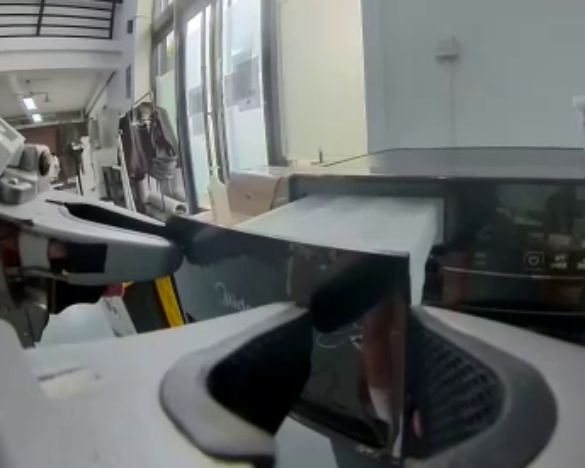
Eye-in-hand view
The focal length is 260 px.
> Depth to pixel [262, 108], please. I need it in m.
1.88 m
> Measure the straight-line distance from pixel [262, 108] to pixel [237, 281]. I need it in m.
2.01 m
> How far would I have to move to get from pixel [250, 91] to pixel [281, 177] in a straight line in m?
1.06 m
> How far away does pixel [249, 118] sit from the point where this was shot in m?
2.04 m
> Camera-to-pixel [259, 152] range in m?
2.08 m
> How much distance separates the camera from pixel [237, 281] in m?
0.14 m
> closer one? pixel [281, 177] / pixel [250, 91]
Pixel [281, 177]
